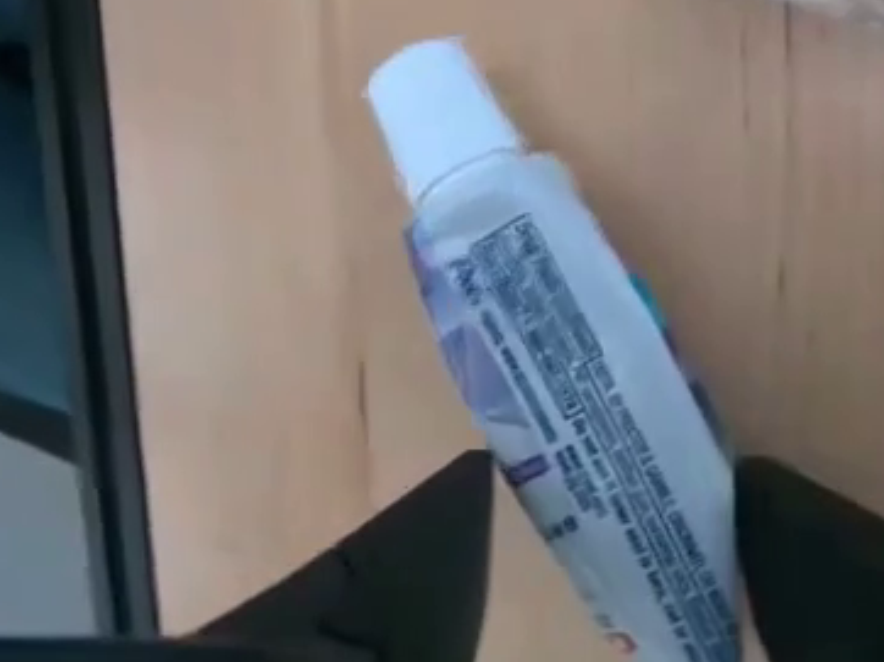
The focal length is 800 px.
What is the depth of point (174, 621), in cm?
15.1
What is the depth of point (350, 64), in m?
0.115
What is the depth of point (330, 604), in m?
0.064
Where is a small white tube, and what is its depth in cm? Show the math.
Position in the image: (565, 453)
Edges: (497, 460), (675, 358)
Apparent size = √((675 − 497)² + (460 − 358)²) = 205 px
Real size ≈ 2.3 cm
Distance = focal length × real size / apparent size = 800 × 2.3 / 205 = 9.0 cm
